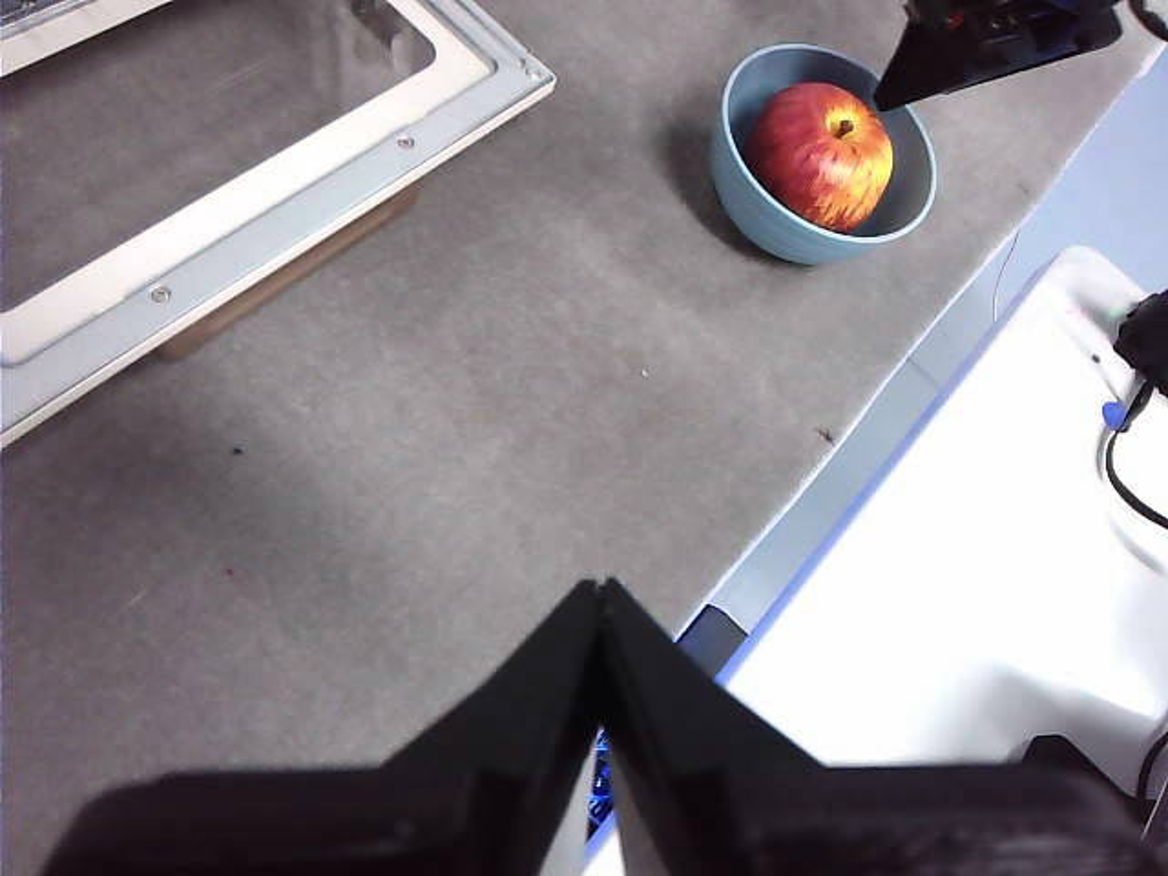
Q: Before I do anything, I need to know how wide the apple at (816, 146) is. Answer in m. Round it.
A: 0.07 metres
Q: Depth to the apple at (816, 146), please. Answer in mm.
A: 399 millimetres
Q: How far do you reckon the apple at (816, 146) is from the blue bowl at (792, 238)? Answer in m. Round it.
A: 0.04 metres
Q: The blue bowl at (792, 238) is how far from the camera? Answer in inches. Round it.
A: 16 inches
